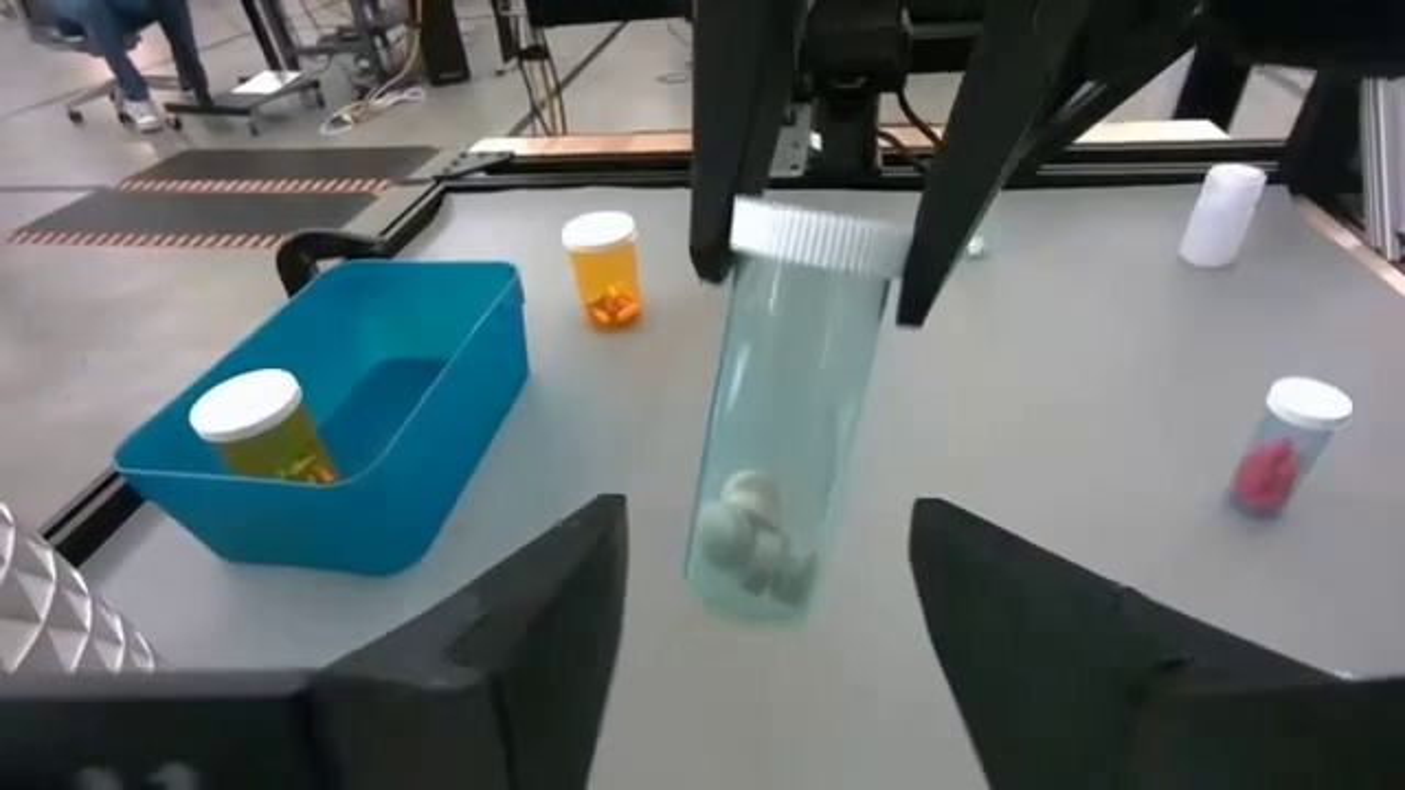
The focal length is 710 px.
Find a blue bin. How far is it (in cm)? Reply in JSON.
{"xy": [398, 339], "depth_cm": 45.2}
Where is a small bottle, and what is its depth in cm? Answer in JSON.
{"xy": [251, 418], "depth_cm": 31.3}
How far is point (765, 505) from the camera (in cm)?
10.4
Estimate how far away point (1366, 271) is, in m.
0.458
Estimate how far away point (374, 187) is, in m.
2.950
